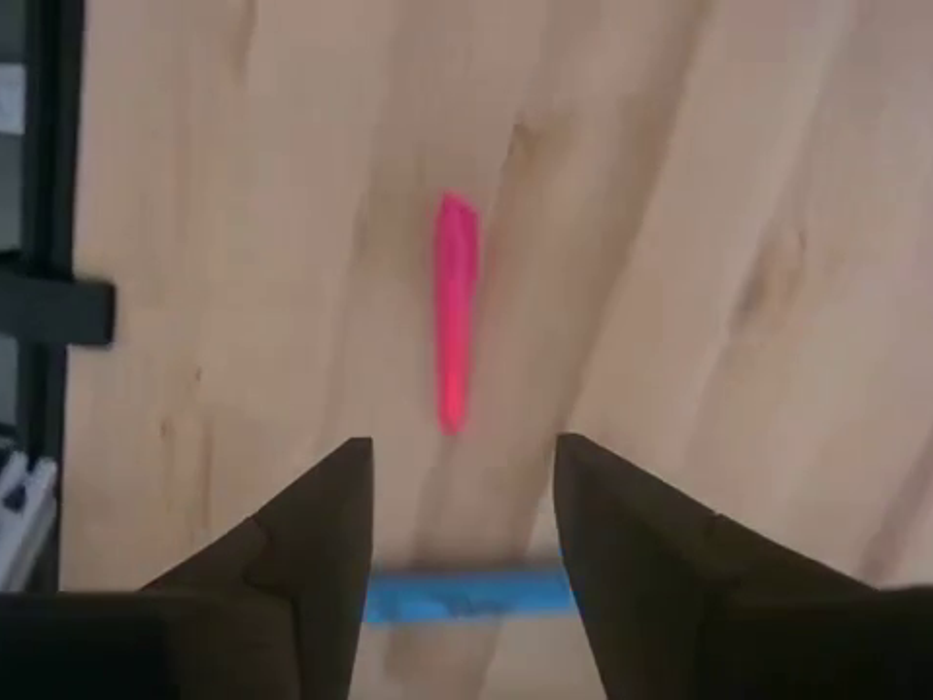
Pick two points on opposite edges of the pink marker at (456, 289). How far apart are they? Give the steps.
Actual size ~ 8.7 cm
Opposite edges: (456, 195), (456, 432)
Size in the image = 432 - 195 = 237 px
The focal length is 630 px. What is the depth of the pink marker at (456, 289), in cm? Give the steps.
Distance from the camera = focal length * actual size / size in the image = 630 * 8.7 / 237 = 23.1 cm
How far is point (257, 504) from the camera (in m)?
0.262
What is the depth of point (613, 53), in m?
0.204
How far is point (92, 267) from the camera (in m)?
0.239
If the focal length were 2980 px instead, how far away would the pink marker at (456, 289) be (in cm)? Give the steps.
Distance from the camera = focal length * actual size / size in the image = 2980 * 8.7 / 237 = 109.4 cm
